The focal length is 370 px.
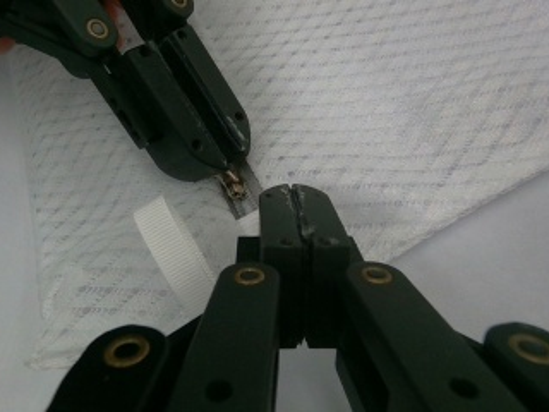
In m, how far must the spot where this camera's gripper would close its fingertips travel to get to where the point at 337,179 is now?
0.020

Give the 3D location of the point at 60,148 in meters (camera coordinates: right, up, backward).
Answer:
(-0.085, 0.023, -0.146)

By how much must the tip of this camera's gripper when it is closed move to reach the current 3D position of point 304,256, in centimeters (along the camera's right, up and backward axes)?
(-0.1, -0.4, 3.8)

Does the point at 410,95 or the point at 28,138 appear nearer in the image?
the point at 410,95

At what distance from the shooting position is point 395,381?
4.8 centimetres

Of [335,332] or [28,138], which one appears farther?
[28,138]

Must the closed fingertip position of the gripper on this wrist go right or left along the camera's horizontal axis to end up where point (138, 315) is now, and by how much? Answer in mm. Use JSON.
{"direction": "left", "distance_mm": 43}

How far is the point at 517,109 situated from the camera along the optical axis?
0.115 m

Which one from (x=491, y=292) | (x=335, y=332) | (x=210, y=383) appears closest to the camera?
(x=210, y=383)

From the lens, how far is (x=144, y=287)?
0.103 meters

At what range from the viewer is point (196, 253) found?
9.0 centimetres

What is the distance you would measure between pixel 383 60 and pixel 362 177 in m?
0.046

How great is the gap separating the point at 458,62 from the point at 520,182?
4.6 centimetres

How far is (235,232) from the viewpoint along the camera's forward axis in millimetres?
105

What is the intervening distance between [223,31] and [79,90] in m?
0.064

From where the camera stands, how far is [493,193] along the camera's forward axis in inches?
4.19

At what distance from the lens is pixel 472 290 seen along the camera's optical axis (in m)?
0.098

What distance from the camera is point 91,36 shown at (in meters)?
0.090

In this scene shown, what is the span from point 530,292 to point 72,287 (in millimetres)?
124

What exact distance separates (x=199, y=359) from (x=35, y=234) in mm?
118

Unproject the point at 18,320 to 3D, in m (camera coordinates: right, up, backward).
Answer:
(-0.087, -0.039, -0.125)

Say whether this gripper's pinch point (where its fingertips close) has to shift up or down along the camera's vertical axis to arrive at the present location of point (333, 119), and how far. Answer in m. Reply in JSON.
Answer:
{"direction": "up", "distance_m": 0.036}

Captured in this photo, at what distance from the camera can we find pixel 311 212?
85 millimetres

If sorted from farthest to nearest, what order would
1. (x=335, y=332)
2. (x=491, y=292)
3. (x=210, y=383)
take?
(x=491, y=292) > (x=335, y=332) > (x=210, y=383)

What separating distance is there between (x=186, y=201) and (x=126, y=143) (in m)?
0.038

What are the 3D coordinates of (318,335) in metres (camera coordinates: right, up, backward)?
(0.009, -0.026, -0.076)
